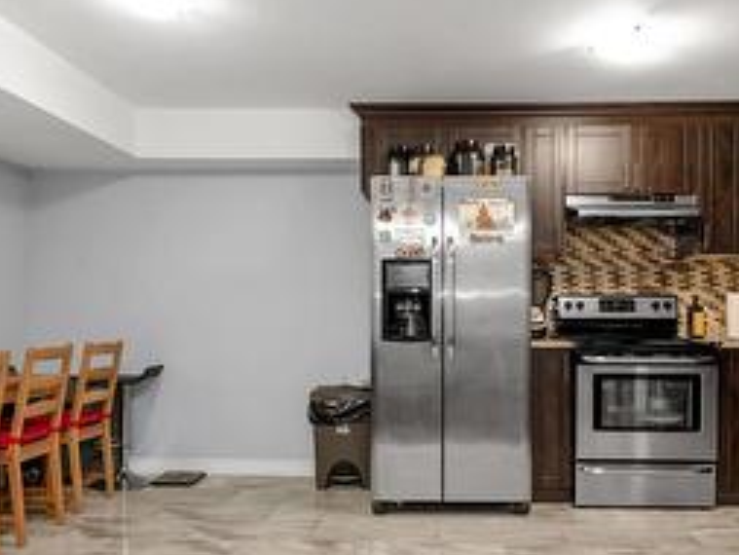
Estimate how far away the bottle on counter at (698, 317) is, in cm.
465.6
